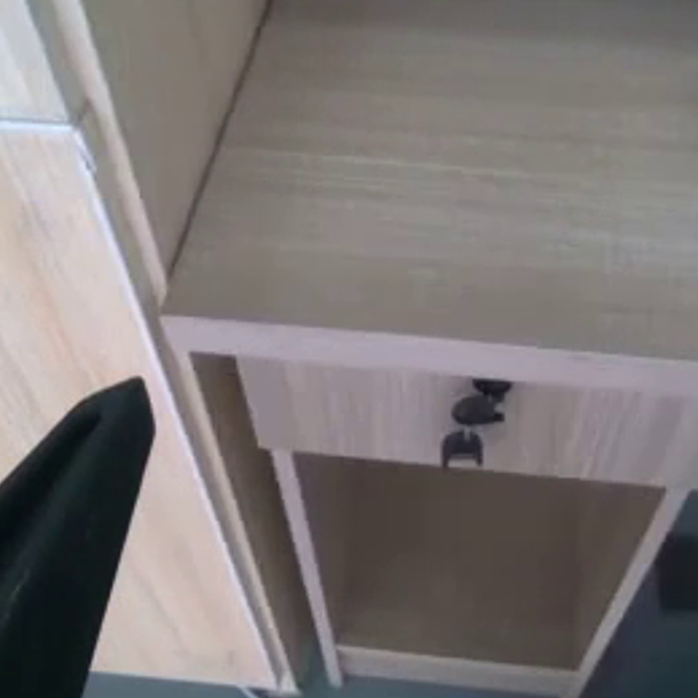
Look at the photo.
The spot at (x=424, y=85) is 0.0 inches above the tabletop.
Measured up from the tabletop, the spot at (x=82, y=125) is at 4.1 inches.
